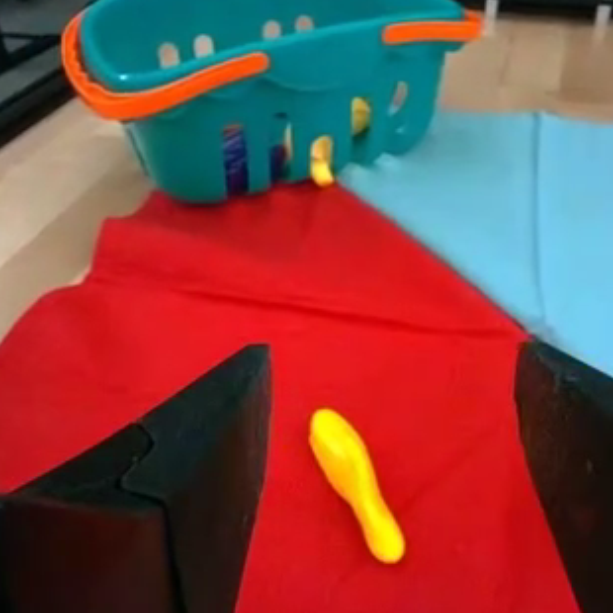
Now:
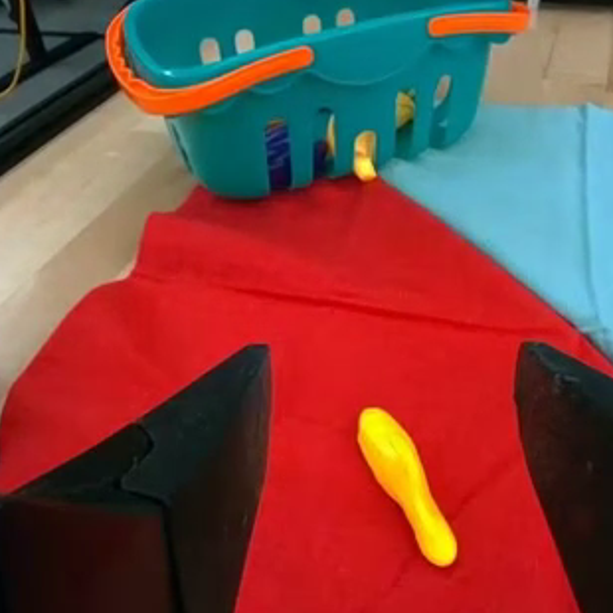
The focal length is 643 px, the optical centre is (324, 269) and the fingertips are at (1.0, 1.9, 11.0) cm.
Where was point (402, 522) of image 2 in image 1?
[351, 521]
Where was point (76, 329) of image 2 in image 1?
[27, 334]
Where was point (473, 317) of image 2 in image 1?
[426, 319]
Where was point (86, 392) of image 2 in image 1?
[36, 397]
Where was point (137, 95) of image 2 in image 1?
[92, 100]
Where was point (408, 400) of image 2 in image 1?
[360, 401]
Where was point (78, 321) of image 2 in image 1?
[29, 326]
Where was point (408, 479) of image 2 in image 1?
[357, 478]
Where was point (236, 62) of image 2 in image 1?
[192, 67]
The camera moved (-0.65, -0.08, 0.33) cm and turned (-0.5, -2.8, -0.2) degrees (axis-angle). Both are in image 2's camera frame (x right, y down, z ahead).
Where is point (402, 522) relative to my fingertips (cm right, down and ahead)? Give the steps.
Same point in image 1: (351, 521)
Lens distortion: small
Without the rotation = (351, 521) rotated by (0.5, 2.8, 0.2) degrees = (382, 515)
Shift in x = 382 - 402 = -20 px
Pixels from centre = 382 - 324 = 58 px
Depth = (focal length × move right - pixels from centre × move ahead) / shift = (643 × (-0.65) - 58 × 0.33) / (-20) = (-417.95 - 19.14) / (-20) = -437.09 / (-20) = 21.9 cm
Right of the camera = (x - centre x) × depth / focal length = (402 - 324) × 21.9 / 643 = 2.7 cm
Down from the camera = (y - centre y) × depth / focal length = (522 - 269) × 21.9 / 643 = 8.6 cm
Offset = (right, down, depth) - fingertips = (2.7, 8.6, 21.9) - (1.0, 1.9, 11.0) = (1.7, 6.7, 10.9) cm
Between the fingers? no
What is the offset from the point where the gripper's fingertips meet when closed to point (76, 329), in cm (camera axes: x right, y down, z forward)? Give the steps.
Same point in image 1: (27, 334)
Lens distortion: small
Without the rotation = (27, 334) rotated by (0.5, 2.8, 0.2) degrees = (64, 326)
Shift in x = 64 - 76 = -12 px
Pixels from centre = 64 - 324 = -260 px
Depth = (focal length × move right - pixels from centre × move ahead) / shift = (643 × (-0.65) - (-260) × 0.33) / (-12) = (-417.95 - (-85.8)) / (-12) = -332.15 / (-12) = 27.7 cm
Right of the camera = (x - centre x) × depth / focal length = (76 - 324) × 27.7 / 643 = -10.7 cm
Down from the camera = (y - centre y) × depth / focal length = (329 - 269) × 27.7 / 643 = 2.6 cm
Offset = (right, down, depth) - fingertips = (-10.7, 2.6, 27.7) - (1.0, 1.9, 11.0) = (-11.7, 0.7, 16.7) cm
Between the fingers? no
